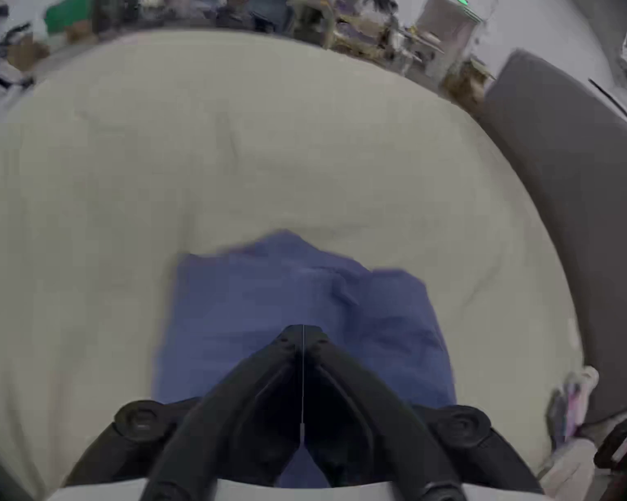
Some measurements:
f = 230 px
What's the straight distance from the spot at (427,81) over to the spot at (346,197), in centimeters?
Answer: 448.6 cm
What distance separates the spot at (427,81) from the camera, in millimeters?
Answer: Its depth is about 3035 mm.
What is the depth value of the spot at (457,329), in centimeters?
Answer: The spot at (457,329) sits about 21.2 cm away.
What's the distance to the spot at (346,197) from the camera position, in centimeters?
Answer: 26.6 cm or so.
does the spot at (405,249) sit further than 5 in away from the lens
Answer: yep
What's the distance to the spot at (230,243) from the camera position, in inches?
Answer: About 8.0 in.
